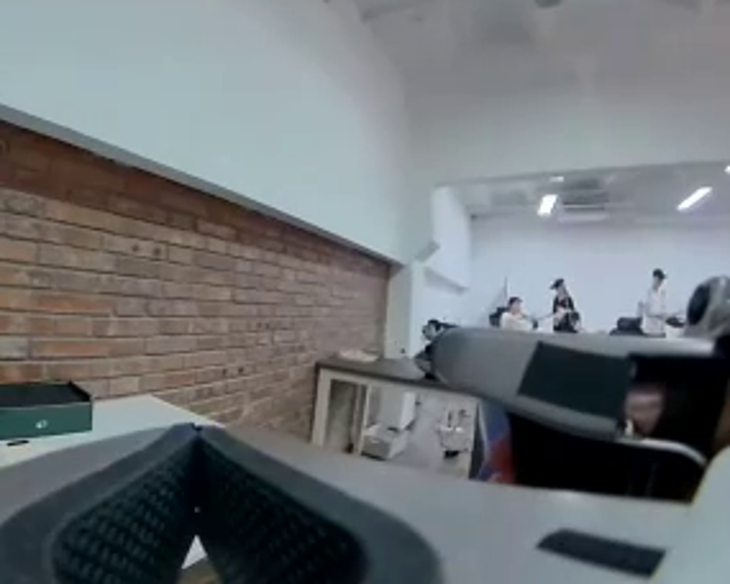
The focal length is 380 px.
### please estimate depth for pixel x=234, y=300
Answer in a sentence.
The depth is 1.4 m.

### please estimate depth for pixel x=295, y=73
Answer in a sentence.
The depth is 1.6 m.

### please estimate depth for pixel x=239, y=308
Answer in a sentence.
The depth is 1.5 m.

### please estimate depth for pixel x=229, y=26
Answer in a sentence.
The depth is 1.1 m.

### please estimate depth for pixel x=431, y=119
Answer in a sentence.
The depth is 3.4 m.

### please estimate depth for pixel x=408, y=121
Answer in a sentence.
The depth is 3.5 m.

